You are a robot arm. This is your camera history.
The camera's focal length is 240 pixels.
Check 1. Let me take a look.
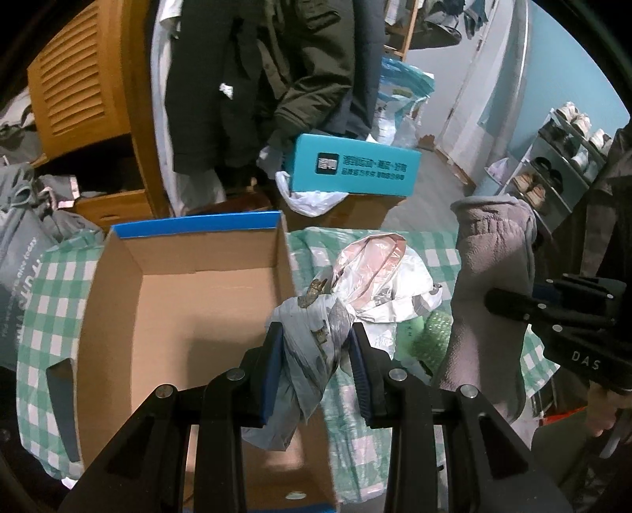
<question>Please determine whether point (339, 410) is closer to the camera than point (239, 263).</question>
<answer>Yes</answer>
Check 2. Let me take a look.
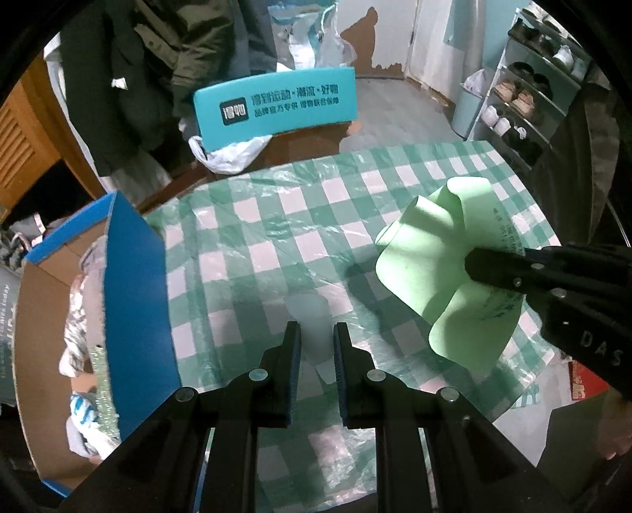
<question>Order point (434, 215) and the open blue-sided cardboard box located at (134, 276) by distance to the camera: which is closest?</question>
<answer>point (434, 215)</answer>
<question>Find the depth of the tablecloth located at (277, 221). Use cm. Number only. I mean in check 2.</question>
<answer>29</answer>
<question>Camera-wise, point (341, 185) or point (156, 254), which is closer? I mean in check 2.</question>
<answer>point (156, 254)</answer>
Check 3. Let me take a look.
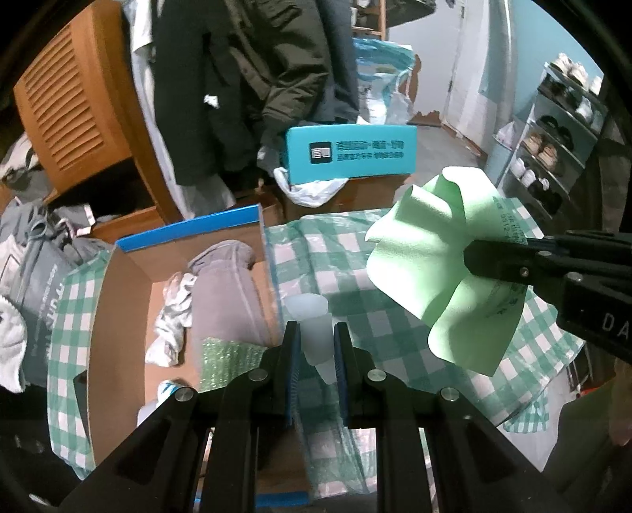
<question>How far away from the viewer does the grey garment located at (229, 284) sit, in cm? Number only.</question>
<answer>28</answer>
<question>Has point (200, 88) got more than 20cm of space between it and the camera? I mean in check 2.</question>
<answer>Yes</answer>
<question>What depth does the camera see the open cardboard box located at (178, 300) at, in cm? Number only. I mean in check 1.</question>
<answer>30</answer>
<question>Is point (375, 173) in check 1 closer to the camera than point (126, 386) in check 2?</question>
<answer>No</answer>
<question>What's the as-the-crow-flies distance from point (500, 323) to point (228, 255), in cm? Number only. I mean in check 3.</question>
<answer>29</answer>
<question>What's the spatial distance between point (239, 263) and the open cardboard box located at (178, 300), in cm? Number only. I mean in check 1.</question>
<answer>10</answer>
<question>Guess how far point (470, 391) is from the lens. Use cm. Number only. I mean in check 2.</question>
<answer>19</answer>
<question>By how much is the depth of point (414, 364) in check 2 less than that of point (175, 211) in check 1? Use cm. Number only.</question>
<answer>43</answer>
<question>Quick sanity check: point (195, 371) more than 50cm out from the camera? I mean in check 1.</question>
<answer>No</answer>
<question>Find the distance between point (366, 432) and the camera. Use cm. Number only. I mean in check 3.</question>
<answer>22</answer>
